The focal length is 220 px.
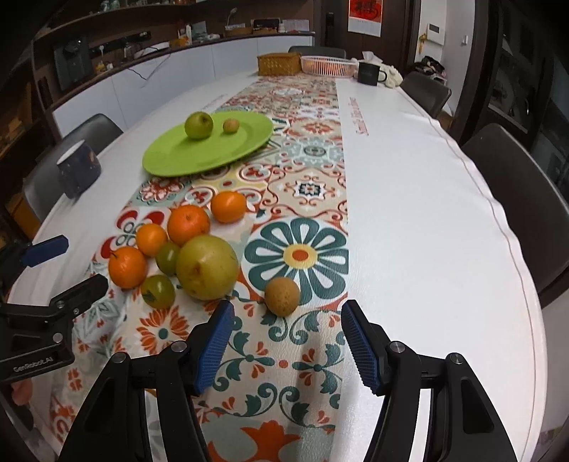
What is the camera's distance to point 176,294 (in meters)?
0.168

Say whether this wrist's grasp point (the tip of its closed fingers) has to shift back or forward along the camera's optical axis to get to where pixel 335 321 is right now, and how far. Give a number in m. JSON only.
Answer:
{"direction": "forward", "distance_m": 0.026}

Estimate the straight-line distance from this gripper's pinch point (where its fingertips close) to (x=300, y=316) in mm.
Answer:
35

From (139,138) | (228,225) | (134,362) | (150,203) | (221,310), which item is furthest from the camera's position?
(139,138)

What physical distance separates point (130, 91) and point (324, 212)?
132.2cm

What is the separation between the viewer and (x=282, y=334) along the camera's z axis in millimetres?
150

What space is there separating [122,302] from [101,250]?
0.309 ft

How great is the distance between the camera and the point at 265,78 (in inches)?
26.19

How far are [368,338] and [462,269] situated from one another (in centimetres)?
18.0

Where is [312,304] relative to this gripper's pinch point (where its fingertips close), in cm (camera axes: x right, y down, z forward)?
(1.8, 0.9, 3.5)

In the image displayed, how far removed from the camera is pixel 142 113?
900 millimetres

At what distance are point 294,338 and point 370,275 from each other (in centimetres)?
8.4

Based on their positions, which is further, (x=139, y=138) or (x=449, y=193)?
(x=139, y=138)

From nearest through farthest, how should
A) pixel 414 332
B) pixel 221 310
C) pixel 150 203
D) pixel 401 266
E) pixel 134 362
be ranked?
pixel 134 362 < pixel 221 310 < pixel 414 332 < pixel 401 266 < pixel 150 203

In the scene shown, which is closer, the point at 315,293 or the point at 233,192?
the point at 315,293

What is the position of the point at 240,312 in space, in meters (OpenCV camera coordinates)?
(-0.036, 0.052, 0.161)

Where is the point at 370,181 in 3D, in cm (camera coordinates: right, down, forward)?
(10.4, -8.1, 25.5)

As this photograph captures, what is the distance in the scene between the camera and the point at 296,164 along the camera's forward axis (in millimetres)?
274

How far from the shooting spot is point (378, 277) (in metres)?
0.176

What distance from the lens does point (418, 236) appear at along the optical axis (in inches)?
7.99

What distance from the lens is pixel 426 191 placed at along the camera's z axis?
248mm

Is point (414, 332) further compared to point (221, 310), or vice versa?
point (414, 332)

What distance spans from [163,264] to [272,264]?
94 millimetres

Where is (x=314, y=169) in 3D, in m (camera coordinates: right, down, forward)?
(0.035, -0.096, 0.267)

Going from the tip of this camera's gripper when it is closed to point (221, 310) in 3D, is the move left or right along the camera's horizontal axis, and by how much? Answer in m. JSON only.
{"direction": "left", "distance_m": 0.035}

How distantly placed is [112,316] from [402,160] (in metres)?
0.424

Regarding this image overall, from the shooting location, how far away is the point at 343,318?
0.378 ft
